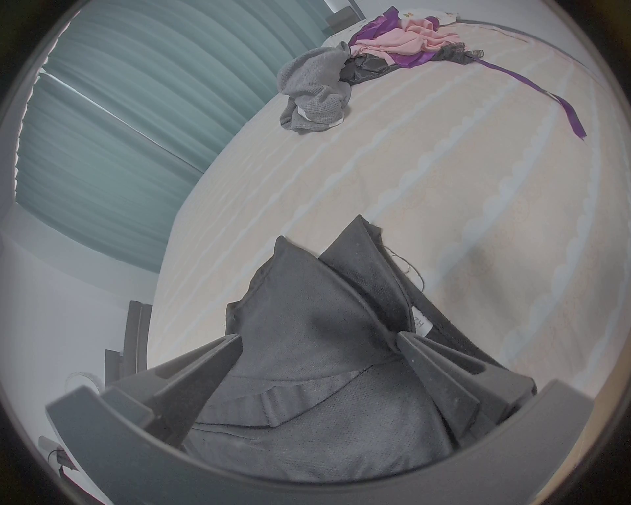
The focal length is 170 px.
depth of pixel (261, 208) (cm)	27.6
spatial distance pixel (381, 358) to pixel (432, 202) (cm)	12.9
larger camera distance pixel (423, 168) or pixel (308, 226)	pixel (308, 226)
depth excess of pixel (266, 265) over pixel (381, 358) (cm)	10.8
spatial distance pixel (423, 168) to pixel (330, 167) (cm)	11.8
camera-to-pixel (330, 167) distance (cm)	21.3
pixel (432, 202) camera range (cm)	12.5
